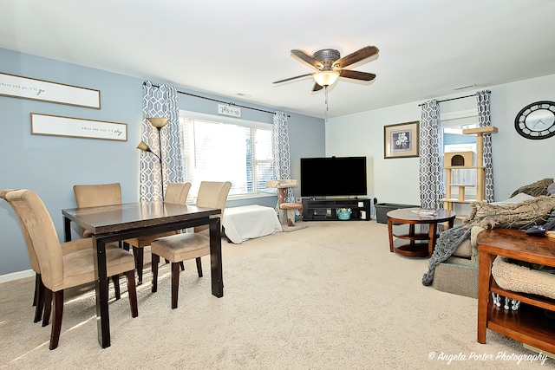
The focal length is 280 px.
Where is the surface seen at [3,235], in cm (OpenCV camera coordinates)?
(-286, 53, 293)

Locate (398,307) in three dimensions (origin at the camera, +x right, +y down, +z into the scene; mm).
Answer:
(934, 944, 2166)

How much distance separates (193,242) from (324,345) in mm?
1311

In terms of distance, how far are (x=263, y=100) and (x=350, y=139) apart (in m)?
2.47

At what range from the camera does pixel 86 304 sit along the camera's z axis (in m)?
2.32

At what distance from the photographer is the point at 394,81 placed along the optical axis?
166 inches

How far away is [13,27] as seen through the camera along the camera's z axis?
2520 millimetres

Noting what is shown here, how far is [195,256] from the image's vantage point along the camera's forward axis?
92.5 inches

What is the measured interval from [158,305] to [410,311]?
77.8 inches

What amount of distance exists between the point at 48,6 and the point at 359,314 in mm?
3408

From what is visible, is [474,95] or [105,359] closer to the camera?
[105,359]

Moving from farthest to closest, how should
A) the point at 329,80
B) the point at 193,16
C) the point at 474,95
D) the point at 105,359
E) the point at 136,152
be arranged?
the point at 474,95
the point at 136,152
the point at 329,80
the point at 193,16
the point at 105,359

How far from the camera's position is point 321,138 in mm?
6867

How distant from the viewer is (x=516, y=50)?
10.5 feet

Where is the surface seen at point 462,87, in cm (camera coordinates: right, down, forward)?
(300, -159, 455)

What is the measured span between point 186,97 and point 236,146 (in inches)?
48.2

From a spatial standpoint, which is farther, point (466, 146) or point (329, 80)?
point (466, 146)

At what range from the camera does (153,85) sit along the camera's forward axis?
3.95m

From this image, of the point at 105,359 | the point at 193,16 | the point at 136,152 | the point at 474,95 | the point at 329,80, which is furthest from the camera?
the point at 474,95

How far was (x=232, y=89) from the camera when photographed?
14.6ft

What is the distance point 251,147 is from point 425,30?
11.4 ft

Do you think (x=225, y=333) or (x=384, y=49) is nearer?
(x=225, y=333)

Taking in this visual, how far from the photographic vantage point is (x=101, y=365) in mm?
1575
